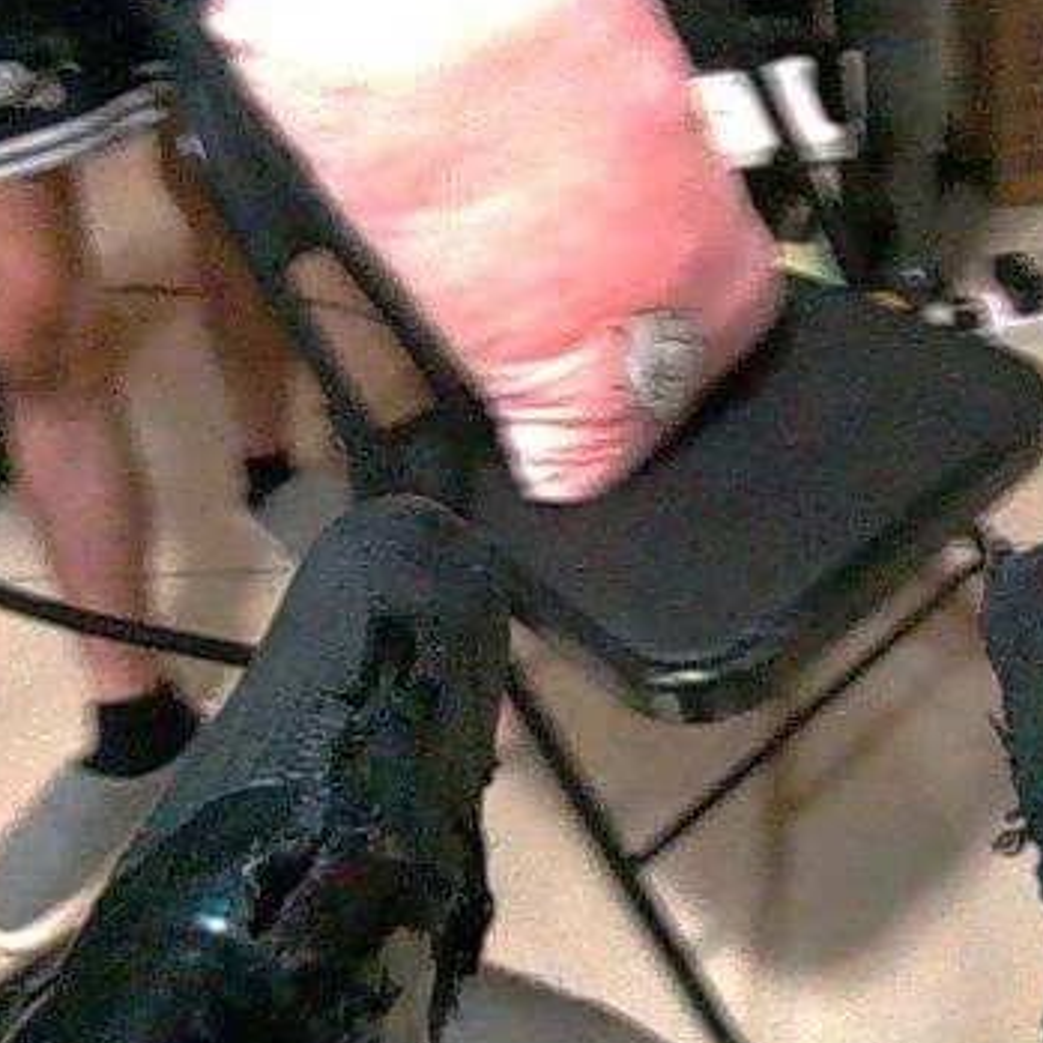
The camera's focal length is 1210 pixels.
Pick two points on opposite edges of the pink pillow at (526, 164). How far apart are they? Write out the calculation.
True span ≈ 22.6 cm
Opposite edges: (386, 258), (684, 59)
Span in the image = √((684 - 386)² + (258 - 59)²) = 358 px
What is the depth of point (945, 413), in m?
0.787
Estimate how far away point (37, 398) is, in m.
1.062
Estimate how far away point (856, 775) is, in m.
1.006
